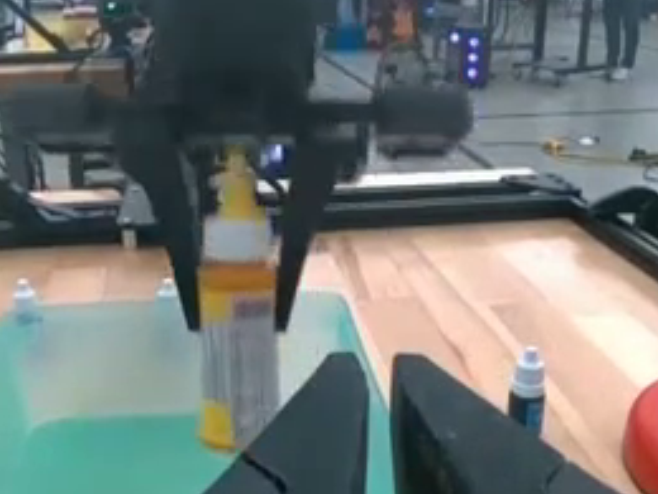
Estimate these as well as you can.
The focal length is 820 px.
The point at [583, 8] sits four hundred fifty-four centimetres from the camera.
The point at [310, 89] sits thirty-one centimetres from the camera.
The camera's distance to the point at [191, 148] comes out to thirty-one centimetres.
